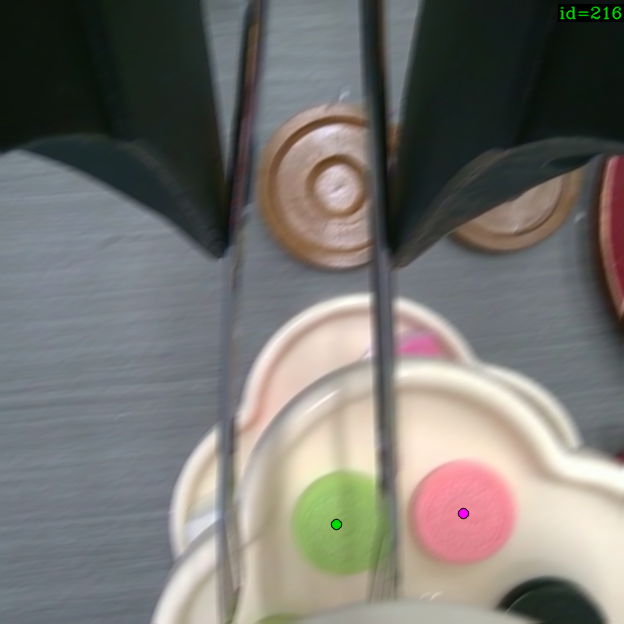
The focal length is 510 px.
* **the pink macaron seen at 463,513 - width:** 46 mm
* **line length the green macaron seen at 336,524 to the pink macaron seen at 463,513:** 55 mm
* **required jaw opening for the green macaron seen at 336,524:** 36 mm
